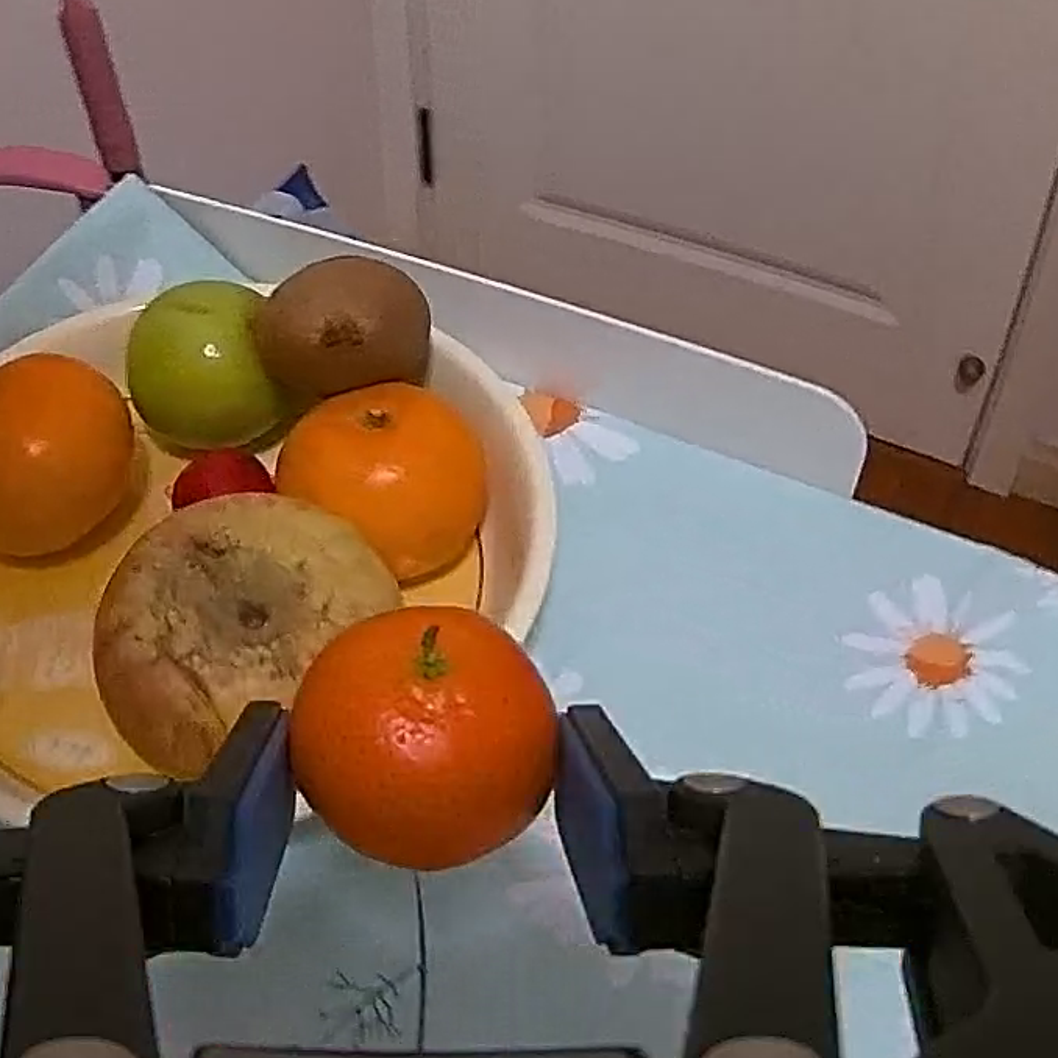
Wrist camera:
Q1. Should the robot plan a narrower path for the orange at [420, 724] than for the tangerine at [39, 457]?
A1. yes

Q2. To have a horizontal scan of the image reach the tangerine at [39, 457] before the orange at [420, 724], should it begin at the right or left edge?
A2. left

Q3. Would it be accurate to say the tangerine at [39, 457] is farther from the camera than the orange at [420, 724]?
A3. yes

Q4. Someone faces the lens and wants the tangerine at [39, 457]. Starting from the orange at [420, 724], which way should they reach, their right or left?
A4. right

Q5. If one were laid flat on top of the other, which could end up completely hidden from above, the orange at [420, 724] or the tangerine at [39, 457]?
A5. the orange

Q6. Suppose a laser rangefinder on the camera measures both. Which reflection returns later, the orange at [420, 724] or the tangerine at [39, 457]?
A6. the tangerine

